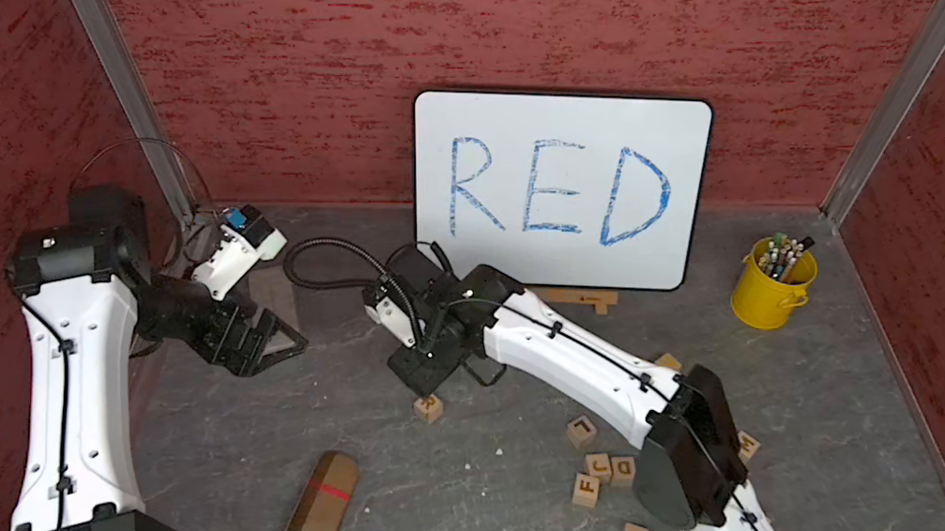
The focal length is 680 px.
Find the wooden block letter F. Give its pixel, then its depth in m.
(586, 490), 0.877 m
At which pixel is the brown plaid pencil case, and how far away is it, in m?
(318, 517), 0.854 m
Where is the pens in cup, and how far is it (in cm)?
(781, 254), 94.4 cm
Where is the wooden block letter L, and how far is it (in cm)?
(580, 432), 92.8 cm
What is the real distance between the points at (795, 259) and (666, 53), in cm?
35.6
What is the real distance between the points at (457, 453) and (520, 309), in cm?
37.2
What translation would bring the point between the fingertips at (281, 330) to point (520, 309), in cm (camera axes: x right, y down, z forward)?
25.6, -2.9, -9.8
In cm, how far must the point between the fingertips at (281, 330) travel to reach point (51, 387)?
30.1
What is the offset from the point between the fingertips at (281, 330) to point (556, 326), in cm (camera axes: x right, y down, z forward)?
28.9, -1.4, -11.5
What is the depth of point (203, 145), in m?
1.170
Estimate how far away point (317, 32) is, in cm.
98.9
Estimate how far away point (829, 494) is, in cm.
90.5
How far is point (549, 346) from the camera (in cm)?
61.9
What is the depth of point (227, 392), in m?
0.998
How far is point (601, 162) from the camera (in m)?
0.976
